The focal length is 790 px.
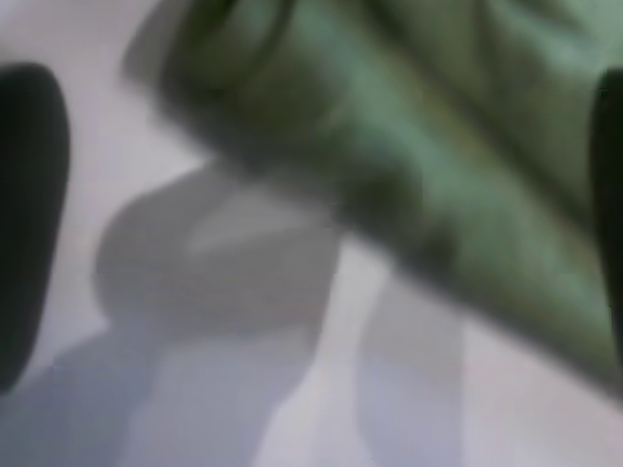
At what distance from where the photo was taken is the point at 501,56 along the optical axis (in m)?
0.154

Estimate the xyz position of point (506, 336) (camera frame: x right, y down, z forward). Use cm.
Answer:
(3.9, 2.0, 15.6)

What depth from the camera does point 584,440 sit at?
16.6cm

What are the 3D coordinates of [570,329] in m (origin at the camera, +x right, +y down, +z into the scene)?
(0.054, 0.020, 0.164)

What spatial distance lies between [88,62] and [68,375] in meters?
0.046

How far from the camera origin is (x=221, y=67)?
0.126 m

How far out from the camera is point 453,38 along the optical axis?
150 millimetres

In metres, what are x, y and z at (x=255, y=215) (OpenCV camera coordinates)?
(-0.009, -0.003, 0.130)

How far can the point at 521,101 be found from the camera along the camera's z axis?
156 millimetres

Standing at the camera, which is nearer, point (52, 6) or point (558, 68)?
point (52, 6)

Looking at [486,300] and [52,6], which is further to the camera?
[486,300]

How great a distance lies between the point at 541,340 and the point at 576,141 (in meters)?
0.041

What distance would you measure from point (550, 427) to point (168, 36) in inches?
4.21

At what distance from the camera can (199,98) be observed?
12.5 cm

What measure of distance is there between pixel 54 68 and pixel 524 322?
3.95 inches

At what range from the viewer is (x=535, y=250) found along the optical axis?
0.160 metres

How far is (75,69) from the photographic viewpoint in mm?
116

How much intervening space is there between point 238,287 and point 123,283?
1.9 cm

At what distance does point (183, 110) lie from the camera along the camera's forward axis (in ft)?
0.407

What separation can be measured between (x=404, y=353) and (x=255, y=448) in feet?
0.105

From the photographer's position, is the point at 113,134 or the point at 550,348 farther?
the point at 550,348
